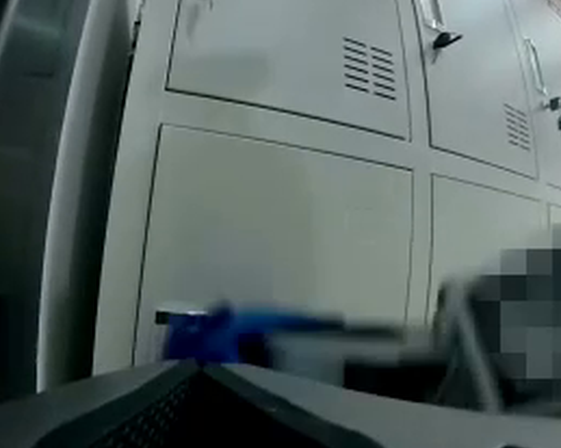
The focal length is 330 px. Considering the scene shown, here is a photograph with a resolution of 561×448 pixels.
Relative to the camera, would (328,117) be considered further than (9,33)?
Yes

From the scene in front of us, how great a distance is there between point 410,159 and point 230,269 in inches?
8.62

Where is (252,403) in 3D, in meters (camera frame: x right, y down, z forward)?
(-0.006, 0.051, 0.088)

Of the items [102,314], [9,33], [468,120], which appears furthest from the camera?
[468,120]

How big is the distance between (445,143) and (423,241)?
0.117 metres

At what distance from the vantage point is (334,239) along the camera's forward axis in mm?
295

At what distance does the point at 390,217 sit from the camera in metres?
0.323

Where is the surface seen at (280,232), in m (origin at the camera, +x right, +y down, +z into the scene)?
(0.000, 0.007, 0.273)

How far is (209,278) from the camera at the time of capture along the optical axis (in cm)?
24.7

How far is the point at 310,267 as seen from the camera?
28.4 centimetres

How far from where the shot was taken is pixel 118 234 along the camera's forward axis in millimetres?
218

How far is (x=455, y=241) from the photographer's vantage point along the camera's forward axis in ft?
1.193

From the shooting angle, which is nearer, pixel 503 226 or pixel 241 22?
pixel 241 22

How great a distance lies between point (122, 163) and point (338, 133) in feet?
0.639

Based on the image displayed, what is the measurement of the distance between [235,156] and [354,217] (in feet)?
0.404

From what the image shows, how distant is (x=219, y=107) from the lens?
254 mm

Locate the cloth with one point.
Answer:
[226, 336]

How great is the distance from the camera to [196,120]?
24.6 centimetres
